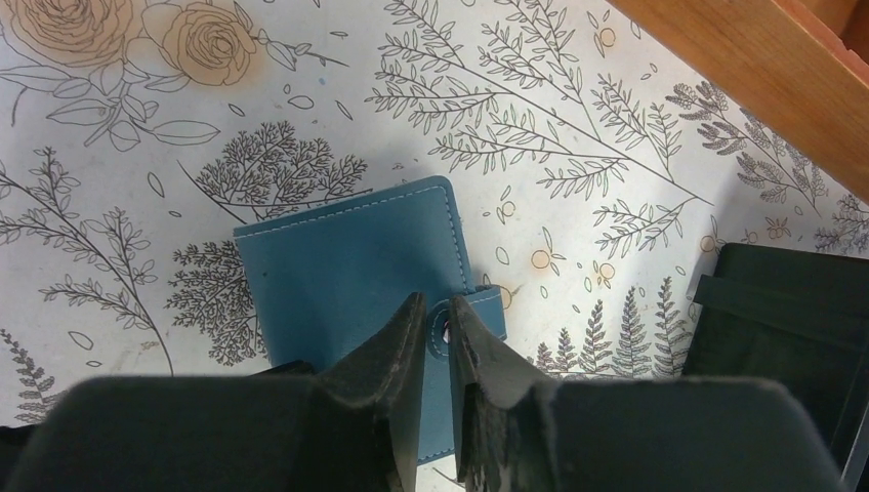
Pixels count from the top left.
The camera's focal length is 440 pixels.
need to line the fingers up with the flower-patterned table covering, which way, left or right? Answer in JSON.
=> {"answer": "left"}
After a 100 mm push forward along its pointing axis, is the end effector still shy of the flower-patterned table covering? Answer in JSON.
=> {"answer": false}
